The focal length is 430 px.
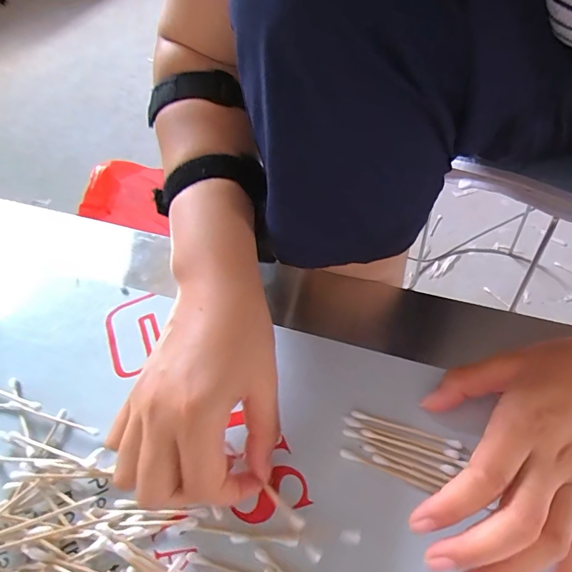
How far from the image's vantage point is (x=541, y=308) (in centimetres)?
82.7

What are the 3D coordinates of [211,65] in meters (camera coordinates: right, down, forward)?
(-0.054, -0.162, 0.309)

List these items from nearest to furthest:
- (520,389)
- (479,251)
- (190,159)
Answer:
(520,389)
(190,159)
(479,251)

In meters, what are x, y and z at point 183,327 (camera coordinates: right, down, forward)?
(-0.058, 0.023, 0.251)

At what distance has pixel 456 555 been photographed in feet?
0.69

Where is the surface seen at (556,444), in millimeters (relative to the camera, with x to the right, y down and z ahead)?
(144, 83, 220)

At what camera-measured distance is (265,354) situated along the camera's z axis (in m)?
0.25

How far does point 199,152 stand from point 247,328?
0.434 feet

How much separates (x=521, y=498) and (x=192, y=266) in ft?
0.70

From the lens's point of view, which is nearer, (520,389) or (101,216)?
(520,389)

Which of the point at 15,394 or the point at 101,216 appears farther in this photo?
the point at 101,216

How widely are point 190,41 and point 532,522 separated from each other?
35.6cm

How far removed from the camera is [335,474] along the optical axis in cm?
26.7

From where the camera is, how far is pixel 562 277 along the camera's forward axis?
2.807 feet

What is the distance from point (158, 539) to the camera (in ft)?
0.85

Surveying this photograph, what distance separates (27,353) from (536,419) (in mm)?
355

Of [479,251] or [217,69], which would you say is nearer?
[217,69]

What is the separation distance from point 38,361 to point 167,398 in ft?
0.56

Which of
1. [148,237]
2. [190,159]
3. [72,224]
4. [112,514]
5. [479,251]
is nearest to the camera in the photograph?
[112,514]

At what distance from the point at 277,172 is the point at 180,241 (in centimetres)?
8.0

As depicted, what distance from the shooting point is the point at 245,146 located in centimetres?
30.7

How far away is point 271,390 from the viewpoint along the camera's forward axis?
255 mm

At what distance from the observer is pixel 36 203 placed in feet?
4.13
